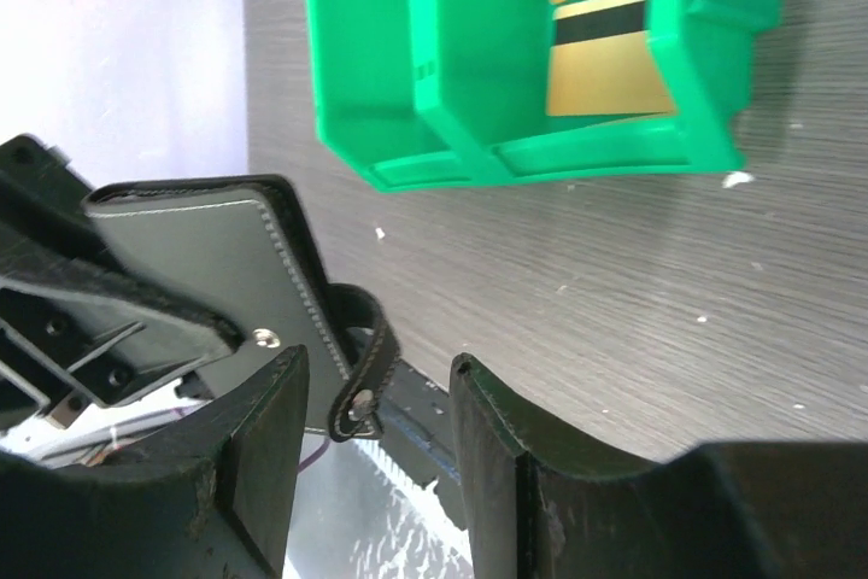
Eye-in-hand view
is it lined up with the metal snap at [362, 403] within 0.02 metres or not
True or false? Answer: False
